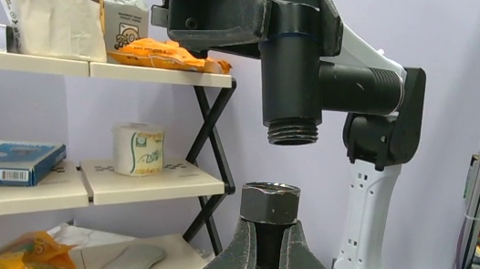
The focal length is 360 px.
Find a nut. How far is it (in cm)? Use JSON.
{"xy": [267, 202], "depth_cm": 12.8}
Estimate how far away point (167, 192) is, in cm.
63.8
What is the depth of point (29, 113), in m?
0.834
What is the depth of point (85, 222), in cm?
97.2
